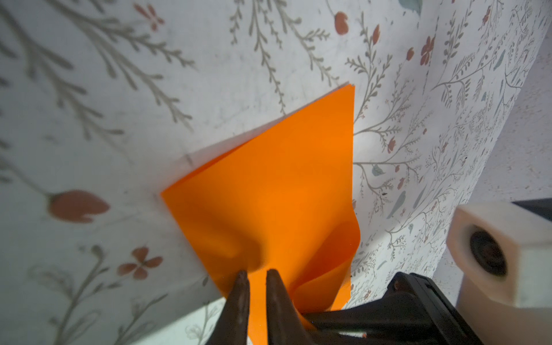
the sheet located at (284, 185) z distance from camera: 90 mm.
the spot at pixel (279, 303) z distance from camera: 69 mm.
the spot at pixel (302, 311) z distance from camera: 124 mm.
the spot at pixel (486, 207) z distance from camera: 88 mm.
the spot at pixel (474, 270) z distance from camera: 90 mm.
